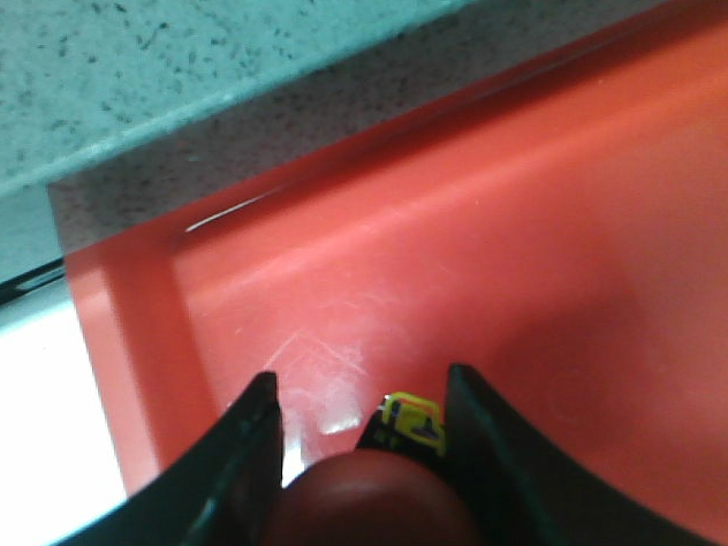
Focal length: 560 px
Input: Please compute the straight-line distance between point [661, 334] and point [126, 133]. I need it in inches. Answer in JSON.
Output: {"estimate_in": 6.4}
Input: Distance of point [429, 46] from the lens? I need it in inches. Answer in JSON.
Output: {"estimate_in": 5.4}
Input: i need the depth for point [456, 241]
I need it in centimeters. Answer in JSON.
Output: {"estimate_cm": 19.2}
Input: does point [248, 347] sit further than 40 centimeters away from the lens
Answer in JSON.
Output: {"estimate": false}
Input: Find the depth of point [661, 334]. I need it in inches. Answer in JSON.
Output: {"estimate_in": 7.0}
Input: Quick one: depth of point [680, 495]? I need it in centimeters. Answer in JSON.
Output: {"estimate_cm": 16.8}
